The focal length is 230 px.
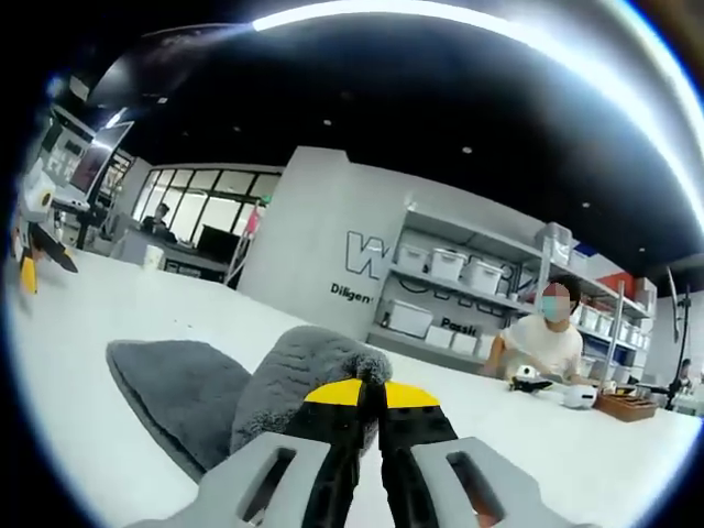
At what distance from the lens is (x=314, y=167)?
2.752 m

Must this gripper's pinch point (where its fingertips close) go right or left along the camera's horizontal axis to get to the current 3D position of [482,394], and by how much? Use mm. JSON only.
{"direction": "right", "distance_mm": 318}

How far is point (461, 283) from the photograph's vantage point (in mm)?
2099

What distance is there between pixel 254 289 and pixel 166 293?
2321 mm

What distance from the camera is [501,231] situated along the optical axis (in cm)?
251.6

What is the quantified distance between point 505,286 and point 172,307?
2935 mm

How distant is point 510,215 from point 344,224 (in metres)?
2.163

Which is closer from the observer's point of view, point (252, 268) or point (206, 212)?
point (252, 268)

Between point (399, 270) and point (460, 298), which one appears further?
point (460, 298)

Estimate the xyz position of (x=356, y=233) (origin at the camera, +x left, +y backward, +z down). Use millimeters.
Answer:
(97, -2702, -487)

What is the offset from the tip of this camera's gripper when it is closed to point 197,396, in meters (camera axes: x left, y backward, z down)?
(0.163, -0.021, 0.054)

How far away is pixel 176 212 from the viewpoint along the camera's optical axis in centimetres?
366.8

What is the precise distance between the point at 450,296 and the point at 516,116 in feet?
6.558

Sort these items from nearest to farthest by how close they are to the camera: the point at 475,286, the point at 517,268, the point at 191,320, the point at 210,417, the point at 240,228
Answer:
the point at 210,417
the point at 191,320
the point at 475,286
the point at 517,268
the point at 240,228

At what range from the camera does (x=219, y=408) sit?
15.3cm

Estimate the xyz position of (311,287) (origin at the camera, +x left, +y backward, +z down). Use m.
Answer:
(0.621, -2.666, 0.145)

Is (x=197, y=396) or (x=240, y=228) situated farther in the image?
(x=240, y=228)

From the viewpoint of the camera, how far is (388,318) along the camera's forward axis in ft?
7.108

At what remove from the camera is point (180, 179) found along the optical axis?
378.4 centimetres

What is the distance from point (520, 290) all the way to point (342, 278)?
2155 mm

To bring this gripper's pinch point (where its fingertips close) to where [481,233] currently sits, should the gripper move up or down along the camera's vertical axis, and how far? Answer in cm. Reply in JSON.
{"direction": "up", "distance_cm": 44.5}

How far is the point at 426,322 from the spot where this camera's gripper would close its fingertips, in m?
2.094

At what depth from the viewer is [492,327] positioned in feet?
7.774

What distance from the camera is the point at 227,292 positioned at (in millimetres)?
875

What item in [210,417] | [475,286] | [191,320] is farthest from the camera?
[475,286]

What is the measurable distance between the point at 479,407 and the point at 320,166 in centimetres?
301.1

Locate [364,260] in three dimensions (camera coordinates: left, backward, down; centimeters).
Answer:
(0.6, -265.0, -17.2)
